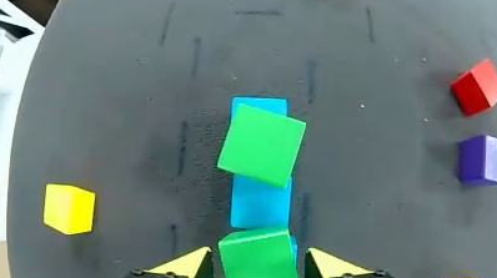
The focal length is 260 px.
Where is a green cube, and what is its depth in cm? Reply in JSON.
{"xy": [264, 140], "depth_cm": 10.8}
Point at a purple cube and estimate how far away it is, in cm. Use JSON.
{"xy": [483, 152], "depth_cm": 12.6}
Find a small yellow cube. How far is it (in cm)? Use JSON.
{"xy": [66, 203], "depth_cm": 14.4}
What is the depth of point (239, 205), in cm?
13.5
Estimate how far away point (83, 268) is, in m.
0.17
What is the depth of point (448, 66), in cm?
16.4
